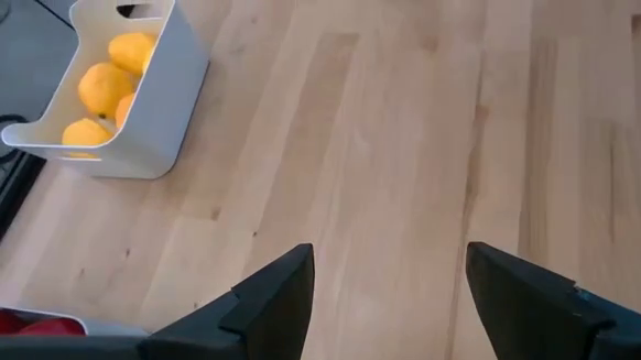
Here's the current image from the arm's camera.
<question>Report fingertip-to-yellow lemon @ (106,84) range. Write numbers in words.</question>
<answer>Seventeen inches</answer>
